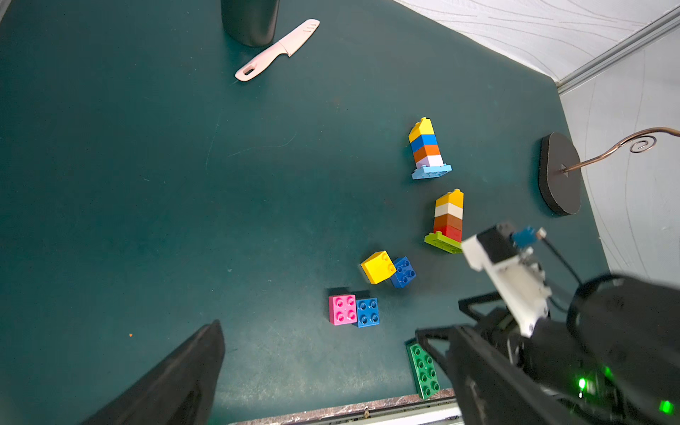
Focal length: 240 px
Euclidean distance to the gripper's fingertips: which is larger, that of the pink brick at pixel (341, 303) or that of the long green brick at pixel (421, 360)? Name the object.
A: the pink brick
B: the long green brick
B
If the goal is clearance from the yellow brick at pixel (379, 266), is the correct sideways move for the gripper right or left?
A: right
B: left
B
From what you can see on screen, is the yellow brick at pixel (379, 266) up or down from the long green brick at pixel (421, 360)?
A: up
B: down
A
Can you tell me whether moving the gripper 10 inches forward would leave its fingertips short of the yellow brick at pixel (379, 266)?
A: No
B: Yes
A
